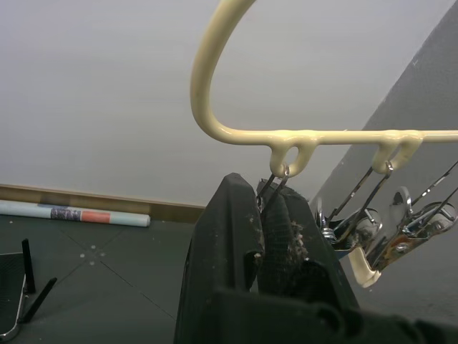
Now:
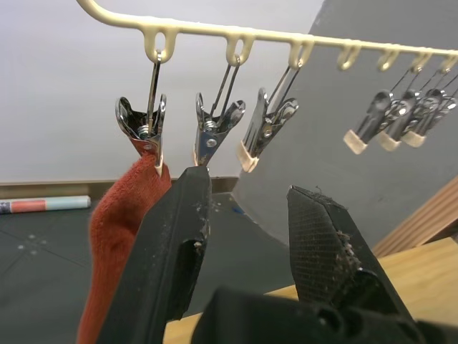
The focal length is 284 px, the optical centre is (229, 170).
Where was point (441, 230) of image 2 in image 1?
out of view
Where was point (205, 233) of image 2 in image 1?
on the gripper
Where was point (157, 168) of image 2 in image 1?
moved
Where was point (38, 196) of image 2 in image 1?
[105, 208]
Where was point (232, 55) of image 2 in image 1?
moved
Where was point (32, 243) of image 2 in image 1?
[92, 254]
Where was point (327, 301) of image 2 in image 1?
on the gripper
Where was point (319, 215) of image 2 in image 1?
on the gripper
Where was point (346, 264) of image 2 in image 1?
on the gripper
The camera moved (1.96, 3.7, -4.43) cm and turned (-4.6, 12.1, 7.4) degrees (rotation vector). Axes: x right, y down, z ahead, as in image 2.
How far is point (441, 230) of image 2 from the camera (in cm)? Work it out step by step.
Same point in image 1: out of view, so can't triangulate
Depth ≈ 51.0 cm
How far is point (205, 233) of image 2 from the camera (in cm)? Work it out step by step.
Same point in image 1: it moves with the camera, so can't triangulate
Depth ≈ 6.9 cm
